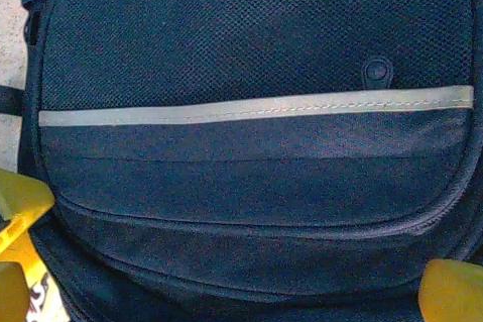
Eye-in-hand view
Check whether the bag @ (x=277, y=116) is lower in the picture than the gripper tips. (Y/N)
N.

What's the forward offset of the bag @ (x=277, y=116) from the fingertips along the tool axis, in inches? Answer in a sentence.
For the fingertips to be even with the bag @ (x=277, y=116), the arm must advance 3.9 in.

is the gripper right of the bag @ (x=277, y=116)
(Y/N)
N

